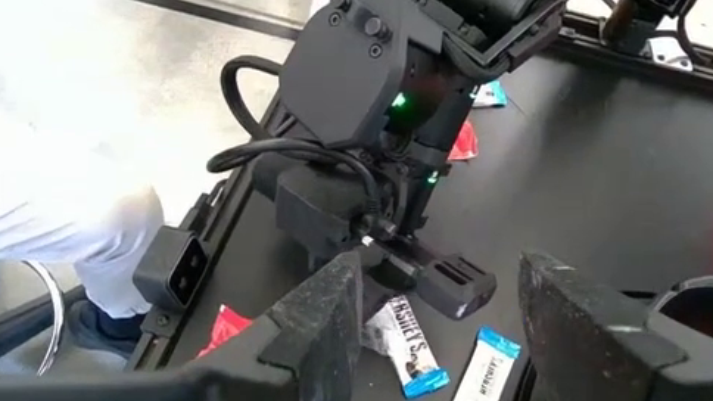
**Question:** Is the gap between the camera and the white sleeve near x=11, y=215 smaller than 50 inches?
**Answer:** yes

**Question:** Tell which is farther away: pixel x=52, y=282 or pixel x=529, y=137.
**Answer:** pixel x=52, y=282

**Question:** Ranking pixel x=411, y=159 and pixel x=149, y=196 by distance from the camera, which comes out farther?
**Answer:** pixel x=149, y=196

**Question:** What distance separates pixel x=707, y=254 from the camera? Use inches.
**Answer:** 17.0 inches

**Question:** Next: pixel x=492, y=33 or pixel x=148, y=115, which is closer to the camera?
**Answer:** pixel x=492, y=33

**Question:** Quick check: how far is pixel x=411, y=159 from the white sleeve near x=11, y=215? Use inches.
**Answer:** 22.2 inches

